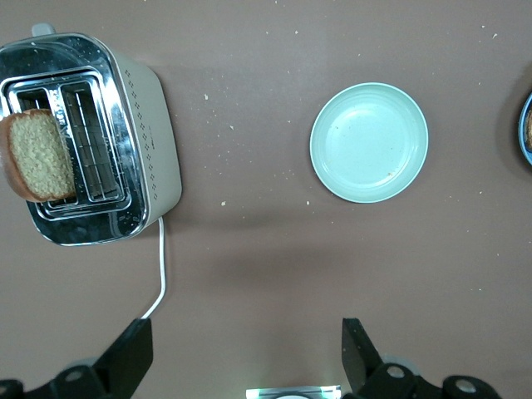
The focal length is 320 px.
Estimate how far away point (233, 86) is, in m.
0.538
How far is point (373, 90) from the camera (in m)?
0.524
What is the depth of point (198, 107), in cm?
54.5
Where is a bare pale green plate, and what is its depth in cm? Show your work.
Pixel: (368, 140)
Edges: (369, 82), (369, 203)
Apparent size = 203 − 82 = 121 px
Real size ≈ 20.1 cm
Depth = focal length × real size ÷ apparent size = 320 × 20.1 ÷ 121 = 53.2 cm
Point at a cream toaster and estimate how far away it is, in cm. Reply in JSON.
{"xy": [145, 124], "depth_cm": 42.2}
